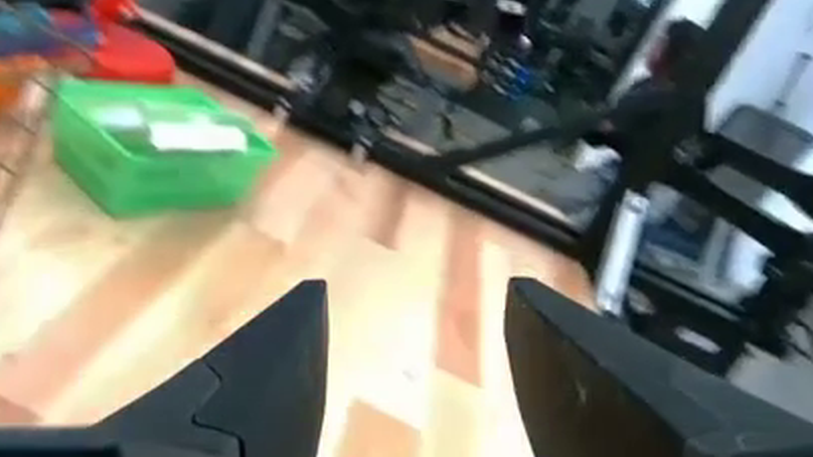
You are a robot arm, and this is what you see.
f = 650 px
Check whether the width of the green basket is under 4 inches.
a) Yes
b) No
b) No
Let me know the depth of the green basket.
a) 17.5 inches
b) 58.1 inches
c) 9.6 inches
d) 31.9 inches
a) 17.5 inches
